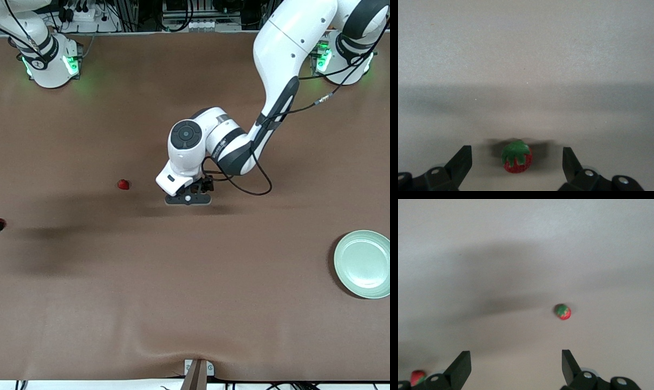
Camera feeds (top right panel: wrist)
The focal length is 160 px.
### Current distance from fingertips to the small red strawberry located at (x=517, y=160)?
Estimated at 2.4 centimetres.

